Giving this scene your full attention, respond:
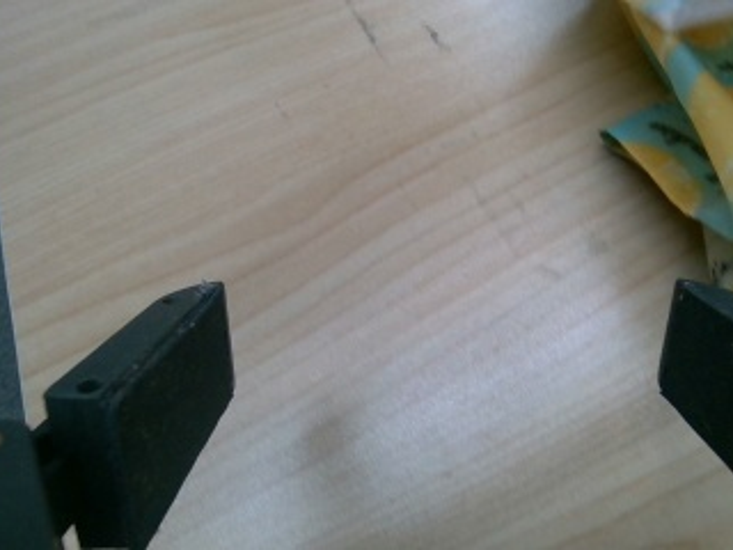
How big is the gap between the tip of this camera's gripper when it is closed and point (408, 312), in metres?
0.03

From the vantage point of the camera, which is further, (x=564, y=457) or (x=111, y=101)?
(x=111, y=101)

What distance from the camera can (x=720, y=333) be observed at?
0.08 meters

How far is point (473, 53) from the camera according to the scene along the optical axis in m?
0.18

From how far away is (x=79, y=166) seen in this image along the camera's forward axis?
188mm

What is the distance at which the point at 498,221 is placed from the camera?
5.81 inches

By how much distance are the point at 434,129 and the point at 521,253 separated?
0.05m

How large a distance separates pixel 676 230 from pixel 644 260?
0.046 ft

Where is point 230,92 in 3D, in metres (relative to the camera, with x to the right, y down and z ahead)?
(-0.051, -0.069, 0.191)

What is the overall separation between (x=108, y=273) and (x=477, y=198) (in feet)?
0.40

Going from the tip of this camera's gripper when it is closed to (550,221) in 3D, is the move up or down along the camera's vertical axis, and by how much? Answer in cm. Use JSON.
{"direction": "up", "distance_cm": 2.3}

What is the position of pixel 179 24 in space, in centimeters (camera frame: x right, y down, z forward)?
(-7.9, -10.7, 21.5)

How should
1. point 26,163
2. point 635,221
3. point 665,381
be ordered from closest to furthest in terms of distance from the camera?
point 665,381
point 635,221
point 26,163

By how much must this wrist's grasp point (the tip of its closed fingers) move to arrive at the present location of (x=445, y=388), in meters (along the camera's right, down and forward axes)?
(0.005, 0.022, 0.017)

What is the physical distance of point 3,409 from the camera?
0.86 m

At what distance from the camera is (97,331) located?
0.16 metres

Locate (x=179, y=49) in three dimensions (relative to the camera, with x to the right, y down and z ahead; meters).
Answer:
(-0.076, -0.093, 0.207)

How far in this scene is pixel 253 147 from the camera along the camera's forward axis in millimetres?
177

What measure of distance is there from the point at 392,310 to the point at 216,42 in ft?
0.46

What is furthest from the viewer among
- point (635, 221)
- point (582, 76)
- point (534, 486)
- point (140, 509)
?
point (582, 76)

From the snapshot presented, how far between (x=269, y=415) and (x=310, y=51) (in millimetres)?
137

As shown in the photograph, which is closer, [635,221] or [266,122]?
[635,221]

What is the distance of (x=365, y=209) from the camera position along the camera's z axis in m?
0.16

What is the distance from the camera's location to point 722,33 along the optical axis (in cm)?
12.6

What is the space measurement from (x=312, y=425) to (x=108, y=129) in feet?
0.46

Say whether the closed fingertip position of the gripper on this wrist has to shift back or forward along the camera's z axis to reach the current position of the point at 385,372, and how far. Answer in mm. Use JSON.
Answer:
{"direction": "forward", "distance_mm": 21}

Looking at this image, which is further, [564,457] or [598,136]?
[598,136]
